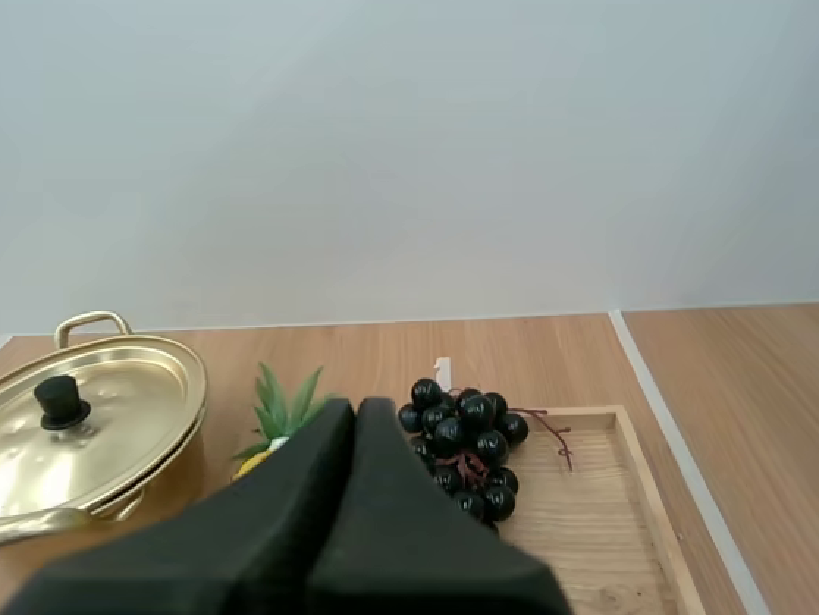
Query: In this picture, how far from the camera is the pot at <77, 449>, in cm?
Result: 33.3 centimeters or so.
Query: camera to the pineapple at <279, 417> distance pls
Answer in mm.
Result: It's roughly 369 millimeters from the lens.
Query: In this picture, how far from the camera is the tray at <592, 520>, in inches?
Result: 13.5 inches or so.
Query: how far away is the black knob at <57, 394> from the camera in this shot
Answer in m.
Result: Somewhere near 0.342 meters.
